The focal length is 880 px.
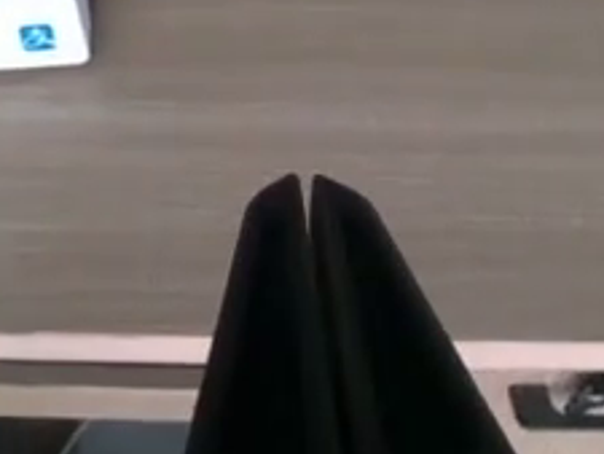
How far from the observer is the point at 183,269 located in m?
0.420

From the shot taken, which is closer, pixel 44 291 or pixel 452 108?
pixel 44 291

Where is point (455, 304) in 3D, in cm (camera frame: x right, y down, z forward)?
(7.2, 3.7, 42.3)

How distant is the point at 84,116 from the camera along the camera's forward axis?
1.528 ft

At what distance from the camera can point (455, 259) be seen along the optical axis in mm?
437

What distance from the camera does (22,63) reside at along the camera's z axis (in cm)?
47.8

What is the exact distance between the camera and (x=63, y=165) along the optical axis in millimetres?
447

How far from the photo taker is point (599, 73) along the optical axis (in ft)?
1.670

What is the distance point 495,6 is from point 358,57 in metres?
0.094

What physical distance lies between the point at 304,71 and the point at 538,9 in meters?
0.149

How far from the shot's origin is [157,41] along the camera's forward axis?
498 millimetres

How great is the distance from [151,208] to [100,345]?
2.96 inches

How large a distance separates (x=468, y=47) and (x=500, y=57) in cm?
1.9

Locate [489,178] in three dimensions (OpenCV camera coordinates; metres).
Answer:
(0.096, -0.025, 0.464)

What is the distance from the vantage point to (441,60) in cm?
50.5

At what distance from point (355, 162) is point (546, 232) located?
10.1 centimetres

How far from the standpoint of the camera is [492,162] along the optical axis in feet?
1.541

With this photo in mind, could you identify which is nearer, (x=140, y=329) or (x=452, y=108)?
(x=140, y=329)

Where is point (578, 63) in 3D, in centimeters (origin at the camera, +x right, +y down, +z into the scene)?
(15.5, -9.2, 51.2)

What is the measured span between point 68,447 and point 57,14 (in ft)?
2.370
